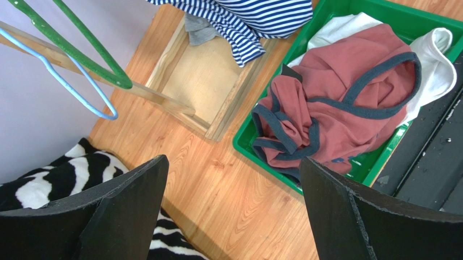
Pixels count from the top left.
Query: Scanning the photo from its right edge to its left, does the centre come before or after the rust-red garment at (330,112)?
Result: after
Query: Tapping the rust-red garment at (330,112) on its right edge sends it which way, toward the centre or away from the centre of the image?
Result: toward the centre
Query: What sign is the white cloth at (431,45)'s horizontal offset from centre if rightward counts as positive, positive or negative?
Result: positive
Query: Where would you grab the white cloth at (431,45), its left or right side, to pull it in toward the middle of the image?
Result: left
